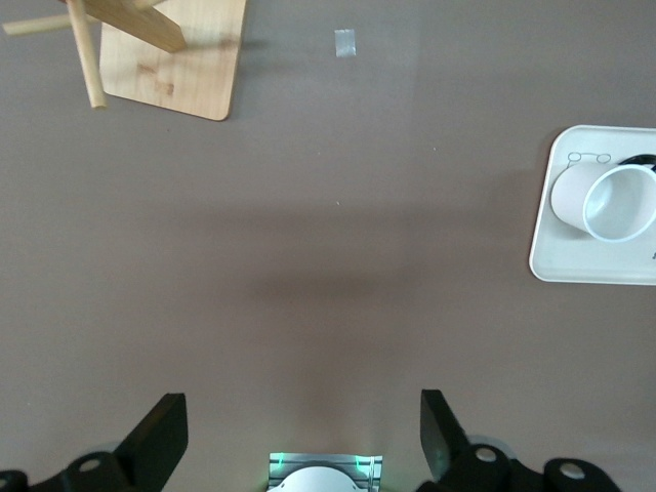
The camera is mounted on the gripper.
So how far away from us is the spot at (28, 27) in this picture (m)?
0.34 m
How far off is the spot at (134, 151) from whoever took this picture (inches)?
20 in
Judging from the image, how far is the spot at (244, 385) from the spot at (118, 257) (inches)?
11 in
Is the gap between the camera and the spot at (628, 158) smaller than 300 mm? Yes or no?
no
